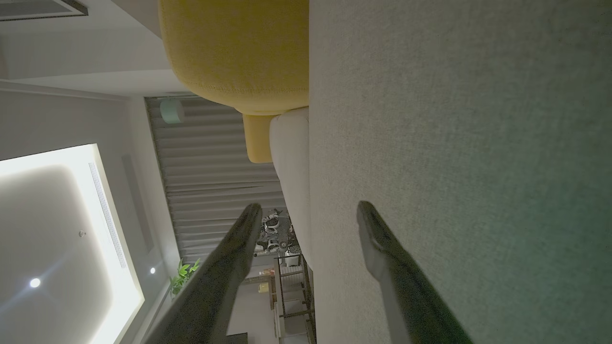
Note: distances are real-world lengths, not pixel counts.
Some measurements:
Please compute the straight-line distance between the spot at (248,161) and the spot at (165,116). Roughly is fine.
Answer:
Approx. 1.3 meters
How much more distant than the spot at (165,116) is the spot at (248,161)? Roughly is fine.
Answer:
Approx. 0.9 meters
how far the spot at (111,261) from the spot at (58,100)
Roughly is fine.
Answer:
Approx. 2.0 meters
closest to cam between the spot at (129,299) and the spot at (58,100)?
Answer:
The spot at (58,100)
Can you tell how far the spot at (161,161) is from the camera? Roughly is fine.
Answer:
Approx. 3.6 meters
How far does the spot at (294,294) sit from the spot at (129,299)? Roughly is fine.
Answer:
Approx. 2.3 meters
